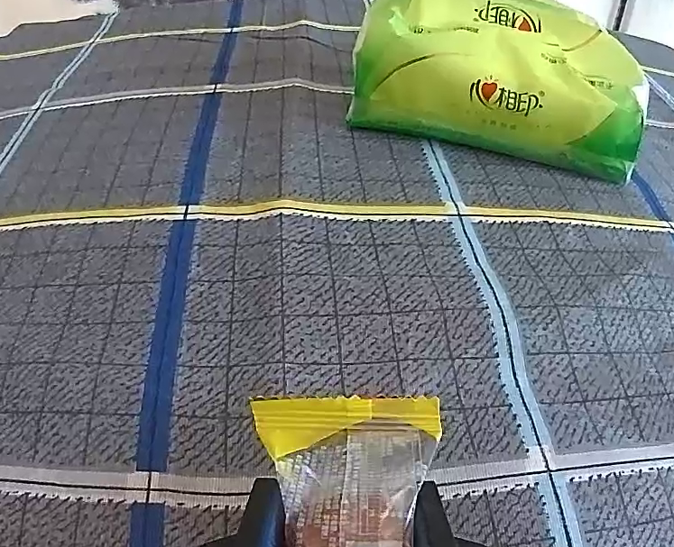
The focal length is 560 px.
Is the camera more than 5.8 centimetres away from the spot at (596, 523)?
Yep.
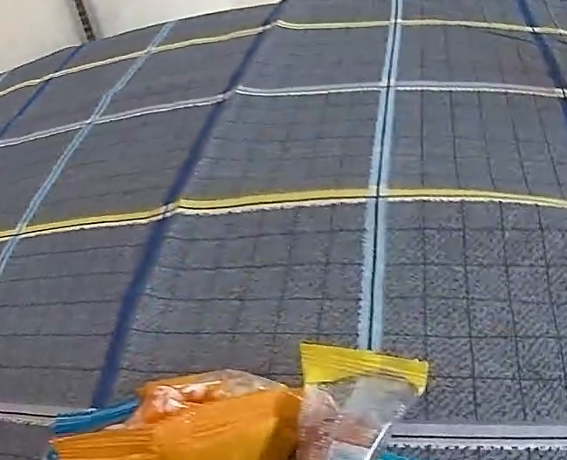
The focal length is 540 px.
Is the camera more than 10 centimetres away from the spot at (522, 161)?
Yep.
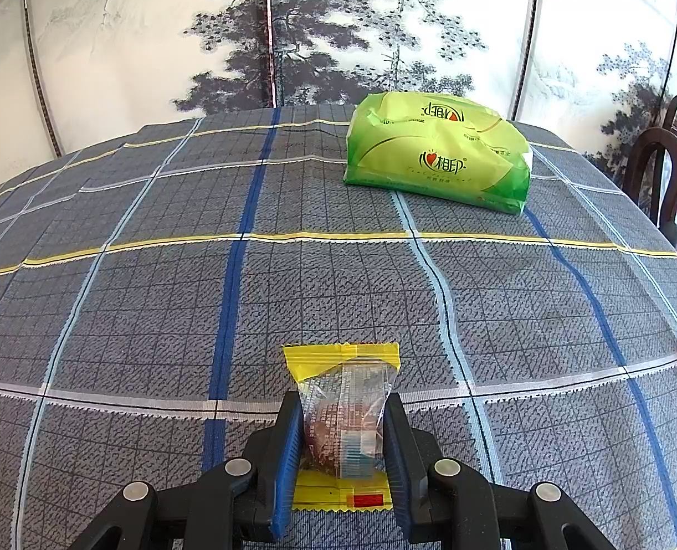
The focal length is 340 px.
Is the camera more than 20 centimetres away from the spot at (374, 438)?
Nope.
